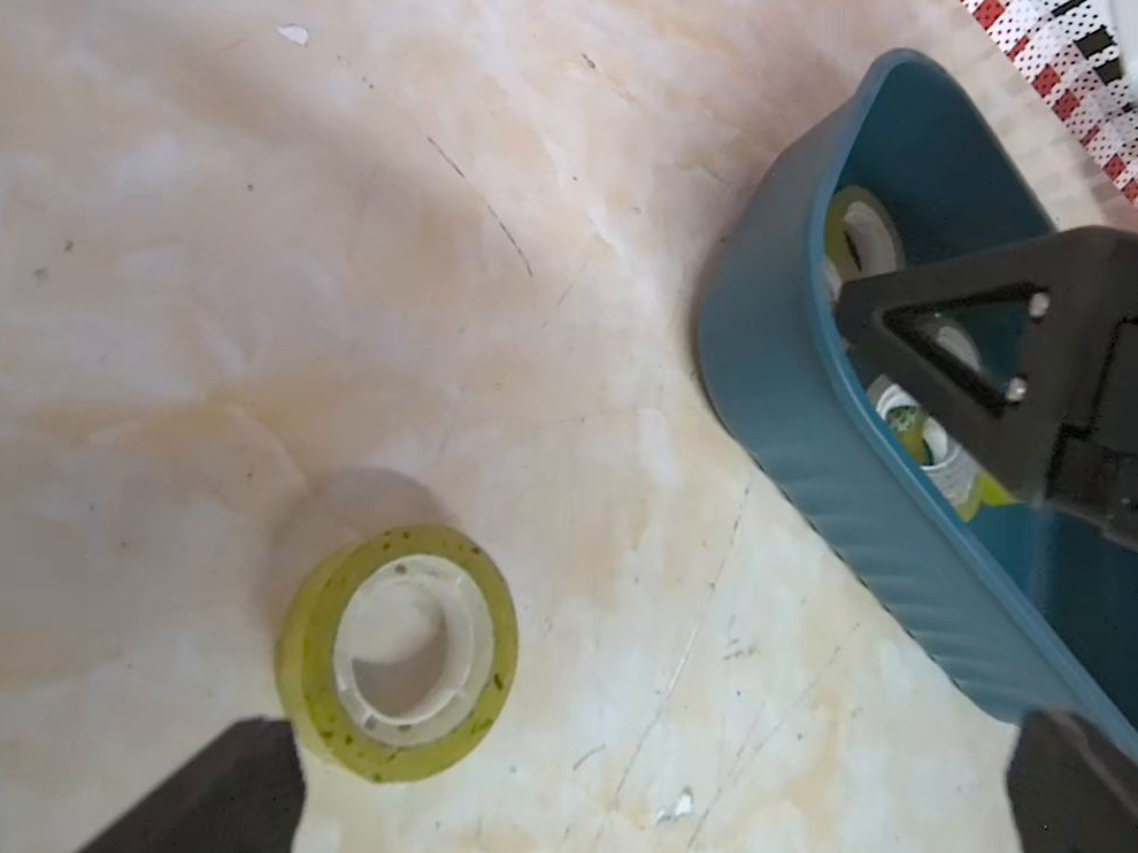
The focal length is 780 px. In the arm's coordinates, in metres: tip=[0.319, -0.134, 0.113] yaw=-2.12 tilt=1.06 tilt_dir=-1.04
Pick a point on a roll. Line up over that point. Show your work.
Roll: at (400, 652)
Where the gripper would land: (375, 729)
Offset right in the image: about 0.010 m
Offset up in the image: about 0.014 m
Image right, in the arm's axes = (cos(yaw), sin(yaw)) = (cos(-2.12), sin(-2.12)) = (-0.522, -0.853)
Image up, in the arm's axes = (-sin(yaw), cos(yaw)) = (0.853, -0.522)
Move = offset right * image right + offset up * image up = 0.010 * (-0.522, -0.853) + 0.014 * (0.853, -0.522) = (0.007, -0.016) m
New position = tip + move = (0.319, -0.134) + (0.007, -0.016) = (0.326, -0.150) m
Length of the move = sqrt(0.007^2 + (-0.016)^2) = 0.017 m
Lined up before moving (within 0.02 m)? 0.017 < 0.02, so yes
